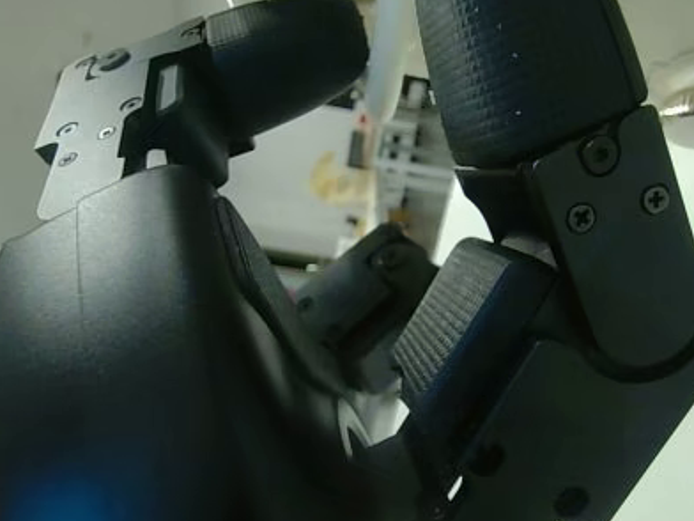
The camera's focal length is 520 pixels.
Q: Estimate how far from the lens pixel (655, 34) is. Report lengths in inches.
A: 4.7 inches
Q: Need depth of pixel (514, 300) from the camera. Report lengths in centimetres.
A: 5.2 centimetres
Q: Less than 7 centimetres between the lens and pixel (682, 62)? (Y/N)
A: N
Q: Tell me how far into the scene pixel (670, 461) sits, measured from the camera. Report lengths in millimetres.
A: 191 millimetres
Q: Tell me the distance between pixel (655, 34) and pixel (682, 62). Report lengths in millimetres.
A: 13 millimetres
